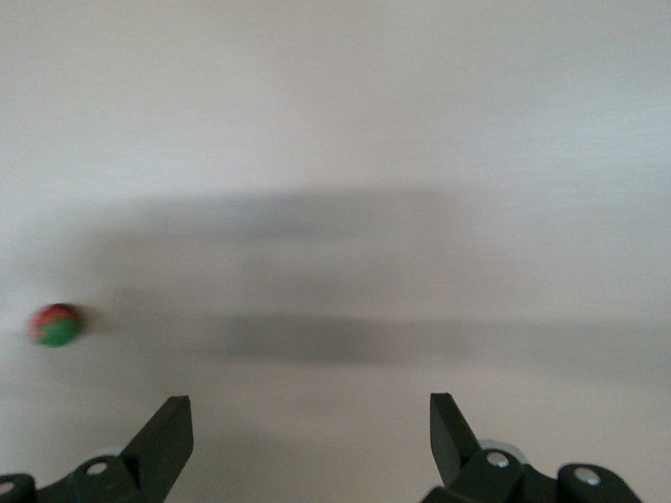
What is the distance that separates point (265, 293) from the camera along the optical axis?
280mm

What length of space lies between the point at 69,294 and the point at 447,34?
332 millimetres

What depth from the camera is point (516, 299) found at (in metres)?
0.240

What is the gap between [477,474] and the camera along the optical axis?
0.098 meters

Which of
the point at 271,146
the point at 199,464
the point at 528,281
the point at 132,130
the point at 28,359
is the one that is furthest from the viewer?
the point at 28,359

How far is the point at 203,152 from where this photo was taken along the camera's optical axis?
0.275m

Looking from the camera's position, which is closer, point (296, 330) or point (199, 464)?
point (296, 330)

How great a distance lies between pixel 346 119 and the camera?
9.72 inches

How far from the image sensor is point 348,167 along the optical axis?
0.251 meters

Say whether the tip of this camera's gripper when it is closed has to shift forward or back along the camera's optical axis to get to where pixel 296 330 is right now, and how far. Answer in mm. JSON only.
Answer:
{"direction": "forward", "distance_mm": 115}

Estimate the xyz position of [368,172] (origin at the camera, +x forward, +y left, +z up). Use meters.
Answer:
(0.249, -0.019, 0.050)

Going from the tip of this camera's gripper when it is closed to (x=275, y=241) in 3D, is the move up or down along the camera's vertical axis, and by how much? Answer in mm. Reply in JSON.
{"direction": "up", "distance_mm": 67}

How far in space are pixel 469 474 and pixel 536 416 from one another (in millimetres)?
181

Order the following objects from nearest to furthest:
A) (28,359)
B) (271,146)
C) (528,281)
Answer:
(528,281), (271,146), (28,359)

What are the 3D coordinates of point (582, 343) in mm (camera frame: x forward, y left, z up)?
(235, -143, -53)

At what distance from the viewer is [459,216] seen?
240 millimetres

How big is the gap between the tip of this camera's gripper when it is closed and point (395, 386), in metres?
0.118

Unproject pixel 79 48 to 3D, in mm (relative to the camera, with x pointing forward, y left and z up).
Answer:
(286, 184, 146)

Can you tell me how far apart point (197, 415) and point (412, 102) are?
0.276m

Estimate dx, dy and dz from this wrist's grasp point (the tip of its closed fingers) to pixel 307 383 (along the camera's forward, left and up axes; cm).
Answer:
(11.9, 1.0, -3.1)

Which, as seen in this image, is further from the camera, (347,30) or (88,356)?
(88,356)

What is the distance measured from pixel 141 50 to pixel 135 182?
0.295ft

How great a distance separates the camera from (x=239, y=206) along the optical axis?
0.274 metres

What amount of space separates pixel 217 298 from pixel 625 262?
0.838ft

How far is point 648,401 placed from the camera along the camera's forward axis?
0.759ft

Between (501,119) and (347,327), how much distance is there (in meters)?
0.156

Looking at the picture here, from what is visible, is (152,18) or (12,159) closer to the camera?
(152,18)
